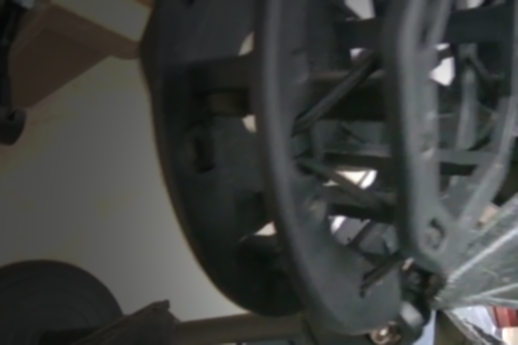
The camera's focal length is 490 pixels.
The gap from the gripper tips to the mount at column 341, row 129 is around 7.7 cm.
